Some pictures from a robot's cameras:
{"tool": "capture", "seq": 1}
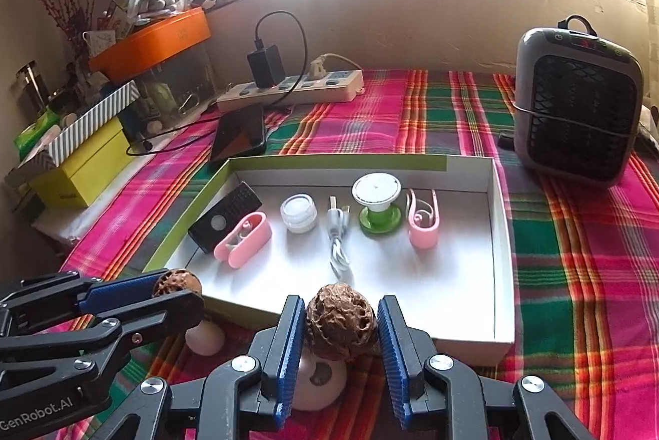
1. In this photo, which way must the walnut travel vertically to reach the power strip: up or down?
Up.
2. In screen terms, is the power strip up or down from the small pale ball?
Up.
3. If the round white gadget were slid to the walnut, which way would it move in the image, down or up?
Down.
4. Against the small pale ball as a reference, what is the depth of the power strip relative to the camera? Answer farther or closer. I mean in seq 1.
Farther.
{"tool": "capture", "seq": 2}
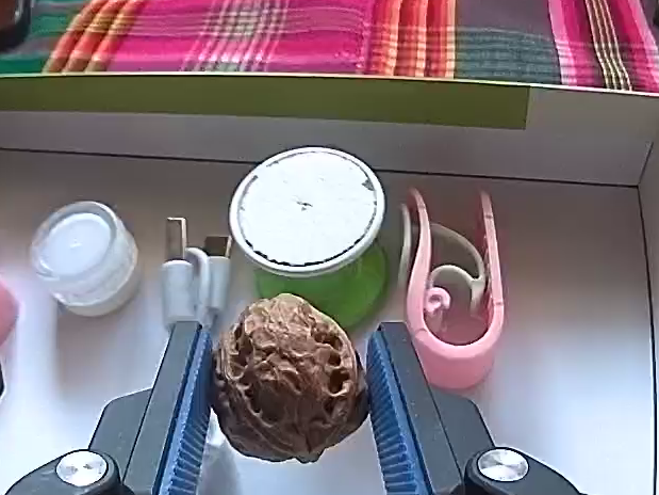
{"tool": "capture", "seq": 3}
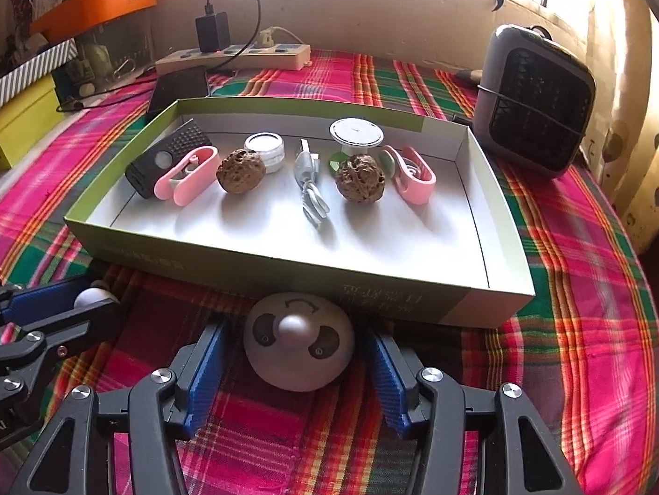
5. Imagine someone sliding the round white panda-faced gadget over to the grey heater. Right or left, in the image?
Right.
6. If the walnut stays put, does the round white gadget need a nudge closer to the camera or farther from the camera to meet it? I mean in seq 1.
Closer.
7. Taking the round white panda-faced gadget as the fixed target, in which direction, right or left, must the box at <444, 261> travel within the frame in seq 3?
Left.
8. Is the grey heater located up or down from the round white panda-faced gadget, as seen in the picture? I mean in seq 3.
Up.
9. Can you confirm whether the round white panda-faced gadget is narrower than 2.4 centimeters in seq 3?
Nope.
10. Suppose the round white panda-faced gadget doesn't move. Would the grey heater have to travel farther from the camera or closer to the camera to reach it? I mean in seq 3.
Closer.
